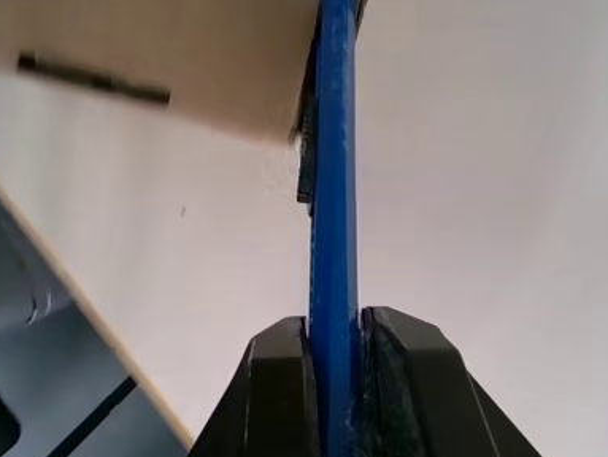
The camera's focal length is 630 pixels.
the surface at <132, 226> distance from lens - 216 mm
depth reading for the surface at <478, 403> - 69 mm
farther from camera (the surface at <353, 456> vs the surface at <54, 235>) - the surface at <54, 235>
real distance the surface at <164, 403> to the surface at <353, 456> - 169 mm
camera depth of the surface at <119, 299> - 222 mm
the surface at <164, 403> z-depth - 228 mm
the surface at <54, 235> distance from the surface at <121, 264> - 25 mm
